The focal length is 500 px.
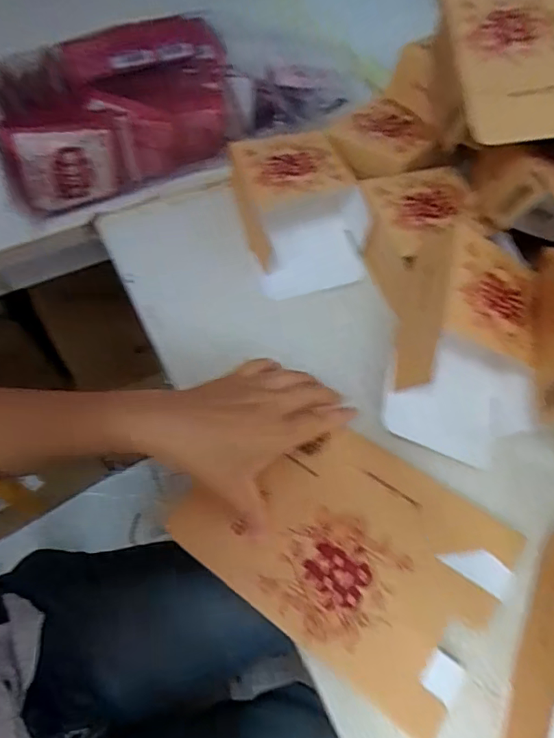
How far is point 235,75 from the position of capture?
55.8cm

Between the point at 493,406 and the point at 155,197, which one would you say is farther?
the point at 155,197

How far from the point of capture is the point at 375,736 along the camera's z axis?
0.286 metres

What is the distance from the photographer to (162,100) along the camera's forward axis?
1.635 ft

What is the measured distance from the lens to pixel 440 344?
0.368 meters

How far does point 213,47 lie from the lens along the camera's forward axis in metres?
0.525

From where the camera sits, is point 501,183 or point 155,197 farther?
point 155,197

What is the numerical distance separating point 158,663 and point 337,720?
256 millimetres

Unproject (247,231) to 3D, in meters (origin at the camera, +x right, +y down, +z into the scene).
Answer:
(-0.029, -0.134, 0.494)

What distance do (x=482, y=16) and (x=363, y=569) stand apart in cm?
48.5

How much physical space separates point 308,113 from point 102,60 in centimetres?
23.0

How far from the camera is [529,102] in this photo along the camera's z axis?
0.425 m

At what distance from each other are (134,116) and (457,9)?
0.315 meters

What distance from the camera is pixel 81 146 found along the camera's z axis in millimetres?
479

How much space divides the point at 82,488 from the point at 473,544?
91.3 cm

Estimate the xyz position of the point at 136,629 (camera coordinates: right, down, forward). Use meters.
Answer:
(-0.144, 0.267, 0.499)

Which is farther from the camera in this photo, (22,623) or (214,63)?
(214,63)

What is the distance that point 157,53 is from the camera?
507mm

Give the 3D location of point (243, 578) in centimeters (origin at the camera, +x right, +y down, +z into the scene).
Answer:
(-2.3, 14.5, 33.9)

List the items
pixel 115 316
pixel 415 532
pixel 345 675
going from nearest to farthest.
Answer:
pixel 345 675
pixel 415 532
pixel 115 316

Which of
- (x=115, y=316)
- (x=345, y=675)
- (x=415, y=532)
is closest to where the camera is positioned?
(x=345, y=675)

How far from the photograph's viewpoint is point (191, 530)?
343 mm

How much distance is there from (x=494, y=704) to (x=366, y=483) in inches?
6.02
